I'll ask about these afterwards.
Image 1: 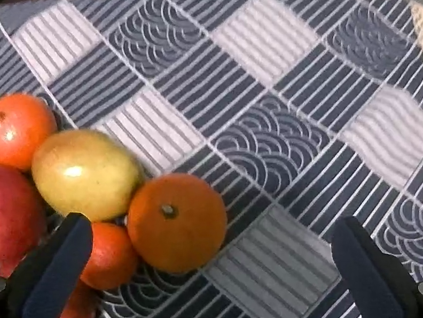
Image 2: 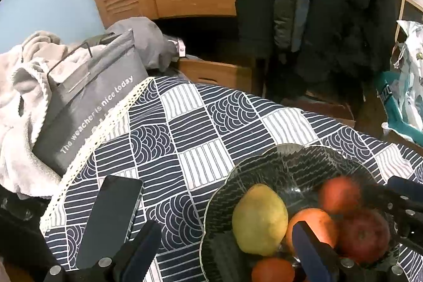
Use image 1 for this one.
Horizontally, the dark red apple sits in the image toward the left.
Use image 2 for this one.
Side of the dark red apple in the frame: right.
